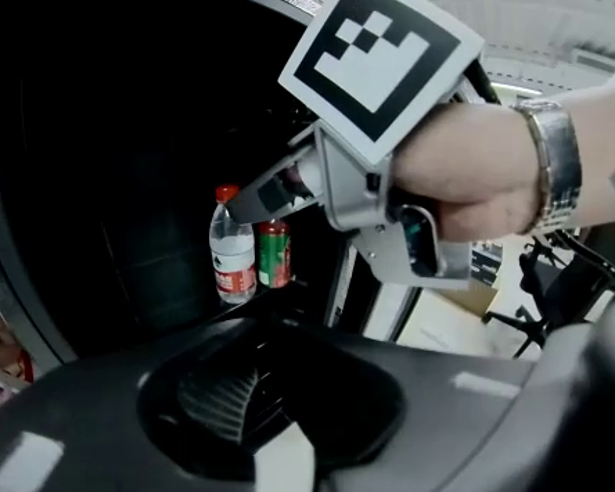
Relative to the camera, pixel [254, 218] sits at a depth of 165 mm.
Comparing how far pixel [223, 269] and pixel [299, 190] are from the camera, the farther is pixel [223, 269].
From the lens, pixel [399, 115] is about 79 mm away.
The depth at pixel [281, 212] is 147 mm.
